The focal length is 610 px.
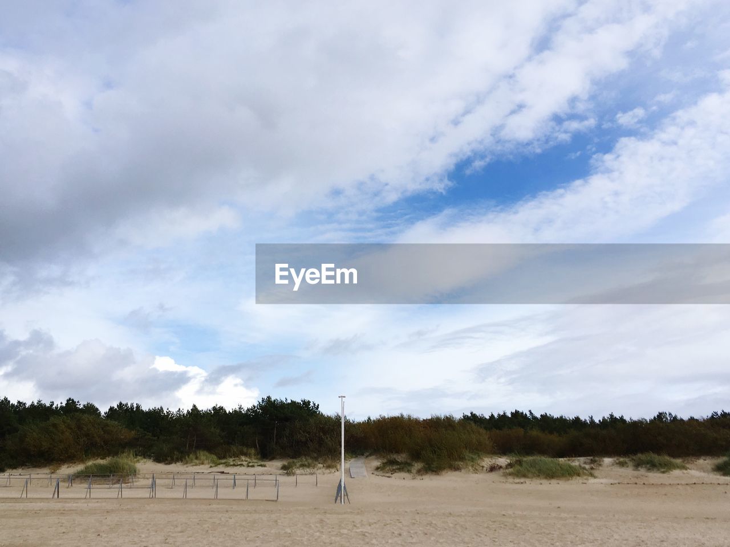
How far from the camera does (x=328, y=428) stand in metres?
40.6

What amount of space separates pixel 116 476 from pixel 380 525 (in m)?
18.8

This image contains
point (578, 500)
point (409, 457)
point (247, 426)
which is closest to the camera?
point (578, 500)

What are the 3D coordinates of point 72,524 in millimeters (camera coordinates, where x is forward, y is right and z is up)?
(16781, -8115, -6961)

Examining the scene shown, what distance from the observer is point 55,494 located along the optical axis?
988 inches

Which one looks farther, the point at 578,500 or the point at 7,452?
the point at 7,452

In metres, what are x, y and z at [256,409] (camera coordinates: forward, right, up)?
(46.81, -8.40, -10.51)

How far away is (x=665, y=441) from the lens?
35.5m

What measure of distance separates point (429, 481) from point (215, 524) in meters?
15.5

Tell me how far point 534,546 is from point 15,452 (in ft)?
117

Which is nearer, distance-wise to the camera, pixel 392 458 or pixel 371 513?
pixel 371 513

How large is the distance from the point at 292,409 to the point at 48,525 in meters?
27.9

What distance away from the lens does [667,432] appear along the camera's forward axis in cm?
3616

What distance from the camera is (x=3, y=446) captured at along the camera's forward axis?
39.6 metres

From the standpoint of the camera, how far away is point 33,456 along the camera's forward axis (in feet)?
124

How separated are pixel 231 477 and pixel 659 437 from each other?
81.2ft

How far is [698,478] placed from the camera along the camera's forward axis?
1151 inches

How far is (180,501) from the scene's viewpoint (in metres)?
22.7

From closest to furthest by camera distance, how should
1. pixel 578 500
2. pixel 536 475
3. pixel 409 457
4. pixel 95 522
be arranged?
1. pixel 95 522
2. pixel 578 500
3. pixel 536 475
4. pixel 409 457

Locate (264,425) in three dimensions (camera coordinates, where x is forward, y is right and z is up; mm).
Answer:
(44406, -7339, -11145)

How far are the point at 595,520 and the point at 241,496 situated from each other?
13.7 metres

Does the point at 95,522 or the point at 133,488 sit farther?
the point at 133,488

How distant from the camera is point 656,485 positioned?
90.0ft
